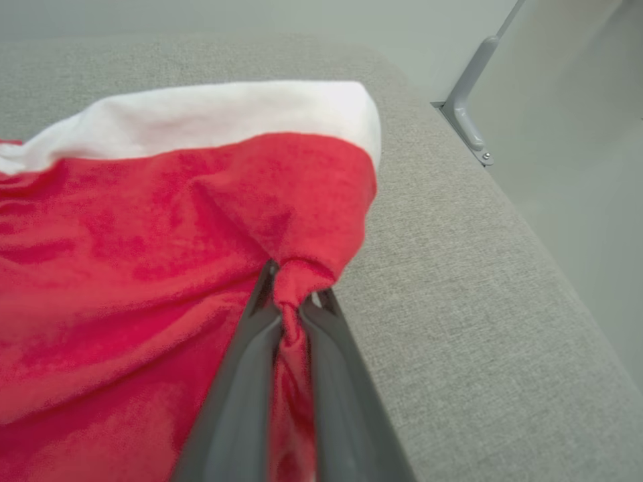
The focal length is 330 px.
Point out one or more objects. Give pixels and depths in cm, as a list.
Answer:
- red cloth [118, 268]: 13.6 cm

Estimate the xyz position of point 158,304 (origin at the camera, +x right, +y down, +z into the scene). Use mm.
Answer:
(-66, 26, 128)

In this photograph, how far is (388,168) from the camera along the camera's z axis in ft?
0.74

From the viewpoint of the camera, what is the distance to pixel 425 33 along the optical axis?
2.276ft

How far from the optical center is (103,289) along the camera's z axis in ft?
0.42

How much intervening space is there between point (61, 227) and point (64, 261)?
0.02 meters

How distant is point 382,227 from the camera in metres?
0.20

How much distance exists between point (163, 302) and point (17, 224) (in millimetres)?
83

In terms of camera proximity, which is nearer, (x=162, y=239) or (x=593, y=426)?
(x=162, y=239)

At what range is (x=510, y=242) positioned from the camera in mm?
216

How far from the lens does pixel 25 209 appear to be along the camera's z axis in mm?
138

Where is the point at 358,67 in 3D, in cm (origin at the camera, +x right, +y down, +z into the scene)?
(3.2, -15.4, 29.8)

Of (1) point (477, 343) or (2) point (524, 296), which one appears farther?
(2) point (524, 296)

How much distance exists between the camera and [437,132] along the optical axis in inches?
10.45

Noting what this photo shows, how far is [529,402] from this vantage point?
164mm

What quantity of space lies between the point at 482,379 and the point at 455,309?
3.4 cm

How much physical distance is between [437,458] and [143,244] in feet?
0.51
